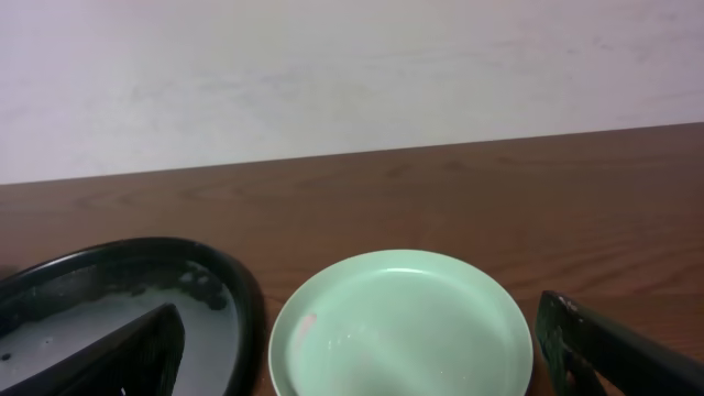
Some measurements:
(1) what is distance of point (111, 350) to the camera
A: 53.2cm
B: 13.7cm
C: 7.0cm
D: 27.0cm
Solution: C
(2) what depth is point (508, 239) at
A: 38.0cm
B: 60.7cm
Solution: A
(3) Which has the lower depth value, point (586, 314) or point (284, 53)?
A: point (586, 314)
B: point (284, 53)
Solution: A
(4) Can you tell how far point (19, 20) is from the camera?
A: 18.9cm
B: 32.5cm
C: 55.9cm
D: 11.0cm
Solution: C
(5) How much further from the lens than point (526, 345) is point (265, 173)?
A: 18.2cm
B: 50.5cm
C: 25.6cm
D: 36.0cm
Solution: D
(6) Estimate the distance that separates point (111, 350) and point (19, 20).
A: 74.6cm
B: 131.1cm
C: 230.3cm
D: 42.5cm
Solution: A
